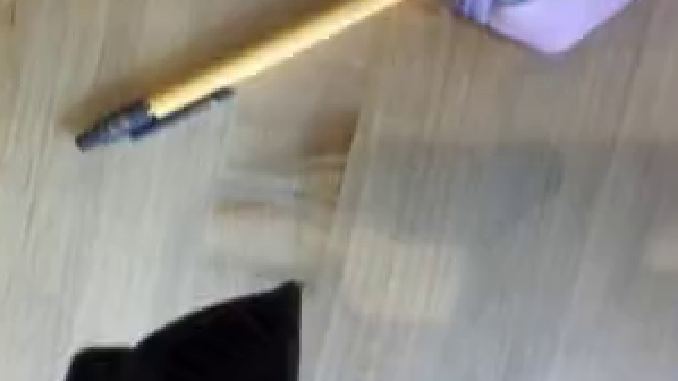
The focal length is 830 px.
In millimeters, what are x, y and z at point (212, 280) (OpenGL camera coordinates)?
(-50, -35, -318)

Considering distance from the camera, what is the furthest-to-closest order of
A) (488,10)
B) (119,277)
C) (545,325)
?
(119,277)
(545,325)
(488,10)

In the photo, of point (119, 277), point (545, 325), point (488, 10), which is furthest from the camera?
point (119, 277)

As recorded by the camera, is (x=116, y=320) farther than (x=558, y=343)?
Yes

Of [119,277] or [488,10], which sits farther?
[119,277]

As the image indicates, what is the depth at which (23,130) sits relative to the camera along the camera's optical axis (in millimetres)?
332

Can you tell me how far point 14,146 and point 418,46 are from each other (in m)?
0.17

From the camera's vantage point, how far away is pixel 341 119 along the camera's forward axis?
0.32 meters

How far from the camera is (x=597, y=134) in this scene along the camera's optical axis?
302 millimetres

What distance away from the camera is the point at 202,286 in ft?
1.04

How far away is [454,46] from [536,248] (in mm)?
79

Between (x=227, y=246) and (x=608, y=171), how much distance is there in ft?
0.47

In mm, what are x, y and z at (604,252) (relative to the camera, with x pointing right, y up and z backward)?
(95, -23, -300)

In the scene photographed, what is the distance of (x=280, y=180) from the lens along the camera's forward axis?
316 millimetres

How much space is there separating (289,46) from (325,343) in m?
0.11

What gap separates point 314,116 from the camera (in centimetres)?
31.6

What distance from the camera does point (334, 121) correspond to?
31.5 centimetres

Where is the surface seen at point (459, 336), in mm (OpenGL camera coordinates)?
(44, -54, -304)

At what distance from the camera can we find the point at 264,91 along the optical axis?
31.9 centimetres

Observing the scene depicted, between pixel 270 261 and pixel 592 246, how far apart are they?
0.388 feet

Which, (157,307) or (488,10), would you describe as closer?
(488,10)

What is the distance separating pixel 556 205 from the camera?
30.3 centimetres

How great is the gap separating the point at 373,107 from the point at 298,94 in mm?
29
